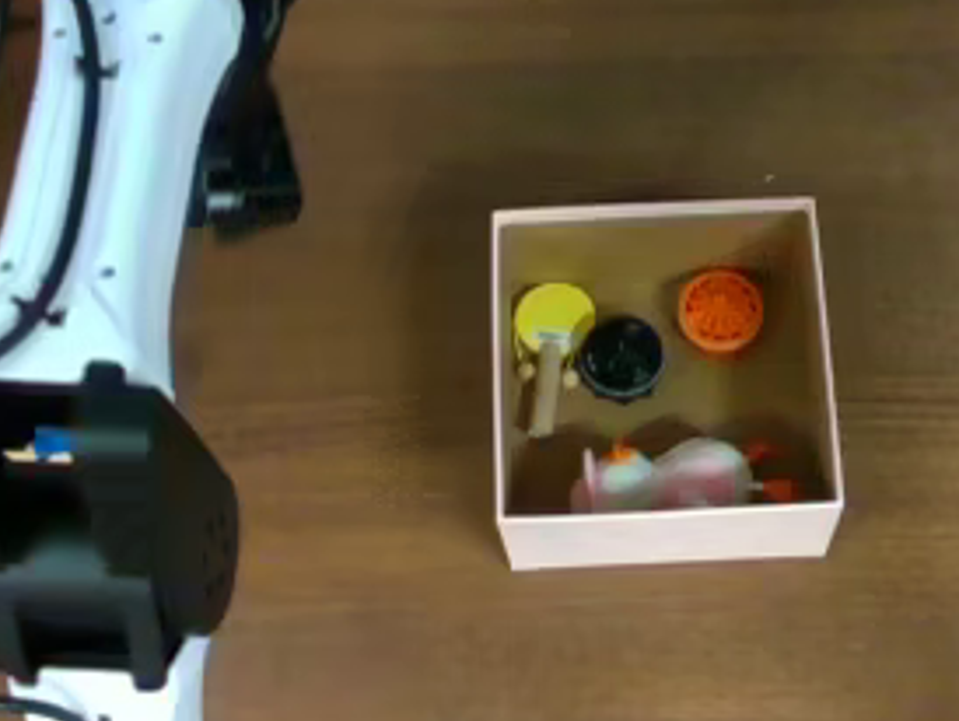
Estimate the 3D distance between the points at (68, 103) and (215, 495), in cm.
14.8
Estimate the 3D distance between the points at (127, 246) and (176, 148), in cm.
5.3
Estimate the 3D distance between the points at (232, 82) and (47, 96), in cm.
12.5
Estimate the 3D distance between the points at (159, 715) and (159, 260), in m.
0.17
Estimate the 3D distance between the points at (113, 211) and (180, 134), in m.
0.05
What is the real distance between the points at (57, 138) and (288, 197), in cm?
22.1
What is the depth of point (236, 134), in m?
0.73
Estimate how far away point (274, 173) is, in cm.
76.9
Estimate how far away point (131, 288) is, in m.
0.54
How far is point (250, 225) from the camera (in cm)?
80.2
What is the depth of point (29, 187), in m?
0.55
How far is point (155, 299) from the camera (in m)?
0.56
